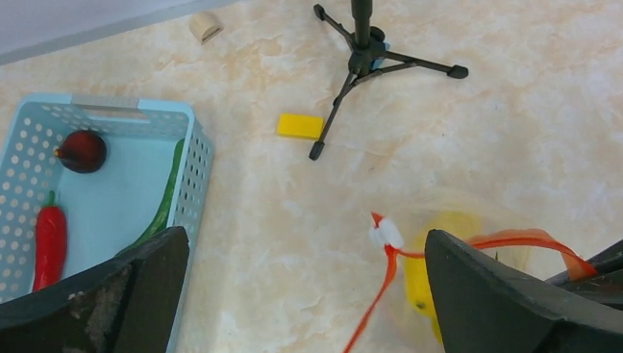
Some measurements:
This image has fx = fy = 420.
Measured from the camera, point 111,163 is fifty centimetres away.
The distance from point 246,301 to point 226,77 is twenty-seven centimetres.
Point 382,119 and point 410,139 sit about four centimetres from each other.
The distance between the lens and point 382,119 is forty-seven centimetres.
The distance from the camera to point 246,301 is forty-four centimetres.
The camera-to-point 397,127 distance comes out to forty-seven centimetres.
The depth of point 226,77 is fifty-two centimetres.
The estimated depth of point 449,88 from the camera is forty-eight centimetres.
